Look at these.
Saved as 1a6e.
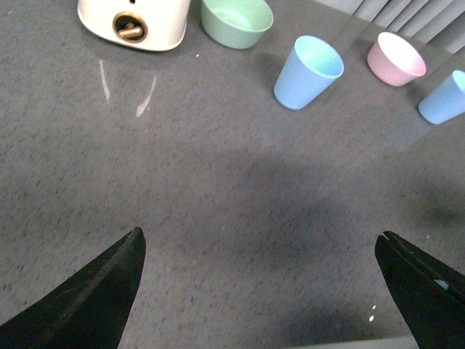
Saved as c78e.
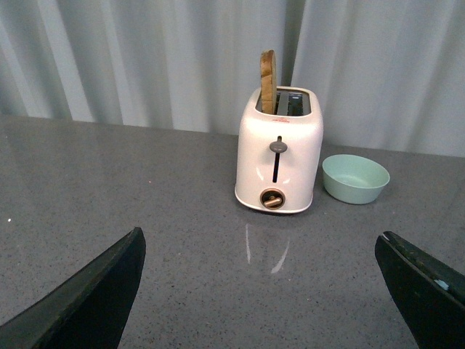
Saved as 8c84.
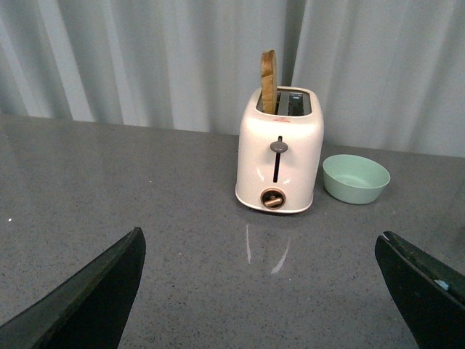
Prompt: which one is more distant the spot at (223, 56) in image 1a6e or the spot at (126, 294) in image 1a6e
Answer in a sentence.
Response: As for the spot at (223, 56) in image 1a6e and the spot at (126, 294) in image 1a6e, the farther away is the spot at (223, 56) in image 1a6e.

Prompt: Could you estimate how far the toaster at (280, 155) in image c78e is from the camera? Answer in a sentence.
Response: The camera sees the toaster at (280, 155) in image c78e at a depth of 41.2 cm.

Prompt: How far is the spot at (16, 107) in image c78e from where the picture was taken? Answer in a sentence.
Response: Judging by eye, the spot at (16, 107) in image c78e is 84.8 cm from the camera.

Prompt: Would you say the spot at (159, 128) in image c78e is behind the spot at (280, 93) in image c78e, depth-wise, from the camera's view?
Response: Yes.

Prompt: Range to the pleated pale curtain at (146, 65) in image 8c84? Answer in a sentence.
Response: The camera is separated from the pleated pale curtain at (146, 65) in image 8c84 by 71.8 cm.

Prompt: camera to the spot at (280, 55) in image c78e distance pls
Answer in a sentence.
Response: The scene depth at the spot at (280, 55) in image c78e is 63.4 cm.

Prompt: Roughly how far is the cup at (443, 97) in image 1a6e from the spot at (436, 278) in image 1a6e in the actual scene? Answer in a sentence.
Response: Measured in 3D, the distance from the cup at (443, 97) in image 1a6e to the spot at (436, 278) in image 1a6e is 58.3 cm.

